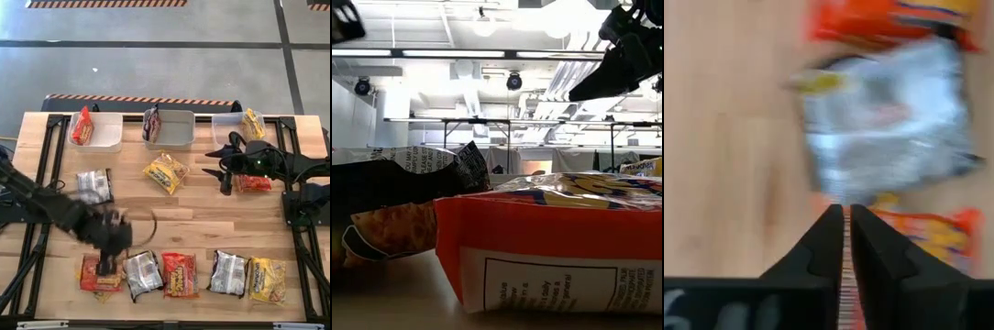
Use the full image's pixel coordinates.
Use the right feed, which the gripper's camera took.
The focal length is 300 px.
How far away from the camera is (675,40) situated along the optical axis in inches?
8.69

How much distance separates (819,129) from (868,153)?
0.130ft

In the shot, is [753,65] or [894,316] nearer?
[894,316]

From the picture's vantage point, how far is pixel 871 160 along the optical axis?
0.22m

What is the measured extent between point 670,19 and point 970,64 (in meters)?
0.25

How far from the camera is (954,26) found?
0.751 ft

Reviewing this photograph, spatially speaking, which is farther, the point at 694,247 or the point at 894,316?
the point at 694,247

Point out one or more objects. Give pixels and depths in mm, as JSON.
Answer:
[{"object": "packet", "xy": [930, 234], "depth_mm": 263}]

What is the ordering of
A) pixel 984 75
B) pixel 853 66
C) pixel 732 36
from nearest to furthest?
pixel 853 66, pixel 732 36, pixel 984 75

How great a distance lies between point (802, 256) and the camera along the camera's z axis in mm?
66

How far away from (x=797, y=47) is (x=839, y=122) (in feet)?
0.26

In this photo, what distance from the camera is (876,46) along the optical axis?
24.5 cm

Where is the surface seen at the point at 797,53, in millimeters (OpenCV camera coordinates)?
(-26, -90, 239)

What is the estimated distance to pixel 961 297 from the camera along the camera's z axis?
39mm

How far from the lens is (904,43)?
238 millimetres

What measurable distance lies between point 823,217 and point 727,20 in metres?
0.20

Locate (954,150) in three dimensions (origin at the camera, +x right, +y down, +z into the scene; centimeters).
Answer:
(9.6, -1.1, 23.0)

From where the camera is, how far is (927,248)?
262 mm
